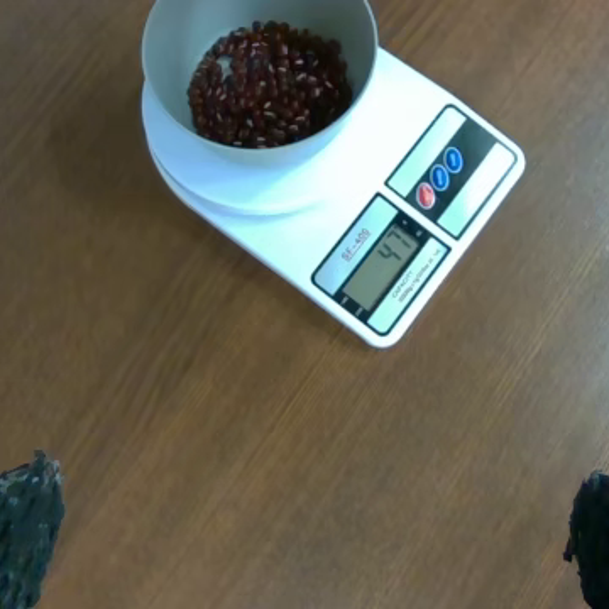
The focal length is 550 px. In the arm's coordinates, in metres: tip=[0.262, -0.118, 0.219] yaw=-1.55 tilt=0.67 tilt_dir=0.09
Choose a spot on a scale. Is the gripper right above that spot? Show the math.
Scale: at (361, 220)
Spot straight below the gripper: (343, 448)
Offset right in the image ~ 0.011 m
Offset up in the image ~ 0.132 m
Image right, in the arm's axes = (cos(yaw), sin(yaw)) = (cos(-1.55), sin(-1.55)) = (0.021, -1.000)
Image up, in the arm's axes = (-sin(yaw), cos(yaw)) = (1.000, 0.021)
Move = offset right * image right + offset up * image up = 0.011 * (0.021, -1.000) + 0.132 * (1.000, 0.021) = (0.132, -0.008) m
Goal = tip + move = (0.262, -0.118) + (0.132, -0.008) = (0.394, -0.126) m
Distance to move = sqrt(0.132**2 + (-0.008)**2) = 0.132 m
Lined up (within 0.02 m)? 0.132 >= 0.02, so no
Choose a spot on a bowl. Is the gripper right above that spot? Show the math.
Bowl: at (192, 24)
Spot straight below the gripper: (343, 448)
Offset right in the image ~ -0.085 m
Offset up in the image ~ 0.233 m
Image right, in the arm's axes = (cos(yaw), sin(yaw)) = (cos(-1.55), sin(-1.55)) = (0.021, -1.000)
Image up, in the arm's axes = (-sin(yaw), cos(yaw)) = (1.000, 0.021)
Move = offset right * image right + offset up * image up = -0.085 * (0.021, -1.000) + 0.233 * (1.000, 0.021) = (0.231, 0.090) m
Goal = tip + move = (0.262, -0.118) + (0.231, 0.090) = (0.493, -0.028) m
Distance to move = sqrt(0.231**2 + 0.090**2) = 0.248 m
Lined up (within 0.02 m)? 0.248 >= 0.02, so no
